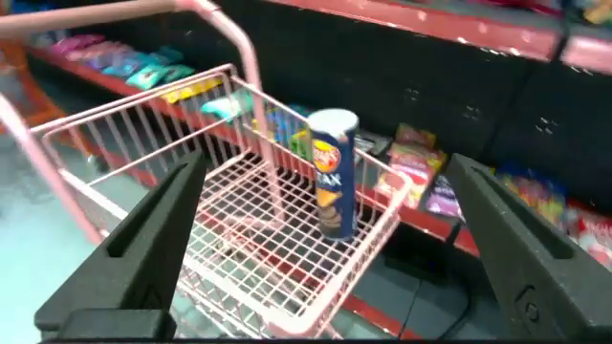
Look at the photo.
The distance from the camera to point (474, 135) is 34in.
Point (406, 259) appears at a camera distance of 41in.
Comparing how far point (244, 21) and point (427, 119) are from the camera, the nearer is point (427, 119).
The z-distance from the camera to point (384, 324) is 37in.
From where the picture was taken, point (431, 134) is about 36in away.
